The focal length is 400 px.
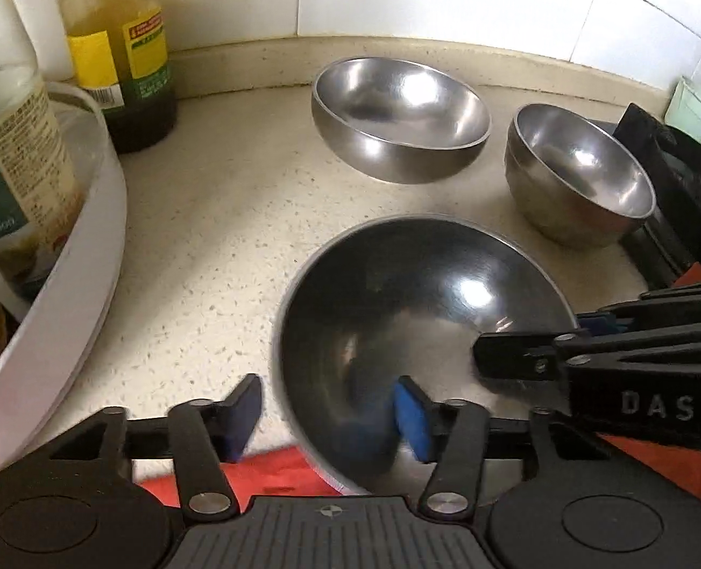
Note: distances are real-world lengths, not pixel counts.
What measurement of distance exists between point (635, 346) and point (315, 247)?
0.536 feet

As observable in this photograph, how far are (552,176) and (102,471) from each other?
226mm

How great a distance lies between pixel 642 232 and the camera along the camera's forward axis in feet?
0.86

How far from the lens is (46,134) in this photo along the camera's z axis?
11.2 centimetres

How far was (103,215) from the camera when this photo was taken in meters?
0.16

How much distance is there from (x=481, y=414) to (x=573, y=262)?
18.7 cm

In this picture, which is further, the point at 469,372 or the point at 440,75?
the point at 440,75

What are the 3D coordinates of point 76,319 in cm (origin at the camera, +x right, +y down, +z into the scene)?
(-11.5, 1.4, 14.1)

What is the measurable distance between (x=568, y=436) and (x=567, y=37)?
447 millimetres

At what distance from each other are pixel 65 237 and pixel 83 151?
2.00 inches

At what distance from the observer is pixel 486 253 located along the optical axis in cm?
15.1

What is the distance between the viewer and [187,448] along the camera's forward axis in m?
0.07

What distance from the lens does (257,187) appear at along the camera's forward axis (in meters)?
0.24

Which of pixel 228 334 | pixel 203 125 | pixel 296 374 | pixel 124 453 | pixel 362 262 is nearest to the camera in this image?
pixel 124 453

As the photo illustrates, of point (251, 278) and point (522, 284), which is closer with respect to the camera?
point (522, 284)

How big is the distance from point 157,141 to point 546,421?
284mm

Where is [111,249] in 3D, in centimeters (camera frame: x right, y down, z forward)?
(-11.3, -1.7, 16.7)

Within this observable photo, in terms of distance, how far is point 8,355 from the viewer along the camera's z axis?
0.10 metres

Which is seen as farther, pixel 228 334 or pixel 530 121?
pixel 530 121

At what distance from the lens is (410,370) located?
15.6 centimetres

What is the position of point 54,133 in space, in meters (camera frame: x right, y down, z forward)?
(-0.115, -0.061, 0.118)

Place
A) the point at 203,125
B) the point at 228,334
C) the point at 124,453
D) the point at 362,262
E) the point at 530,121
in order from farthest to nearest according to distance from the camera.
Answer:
1. the point at 203,125
2. the point at 530,121
3. the point at 228,334
4. the point at 362,262
5. the point at 124,453

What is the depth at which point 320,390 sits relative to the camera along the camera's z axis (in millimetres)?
137
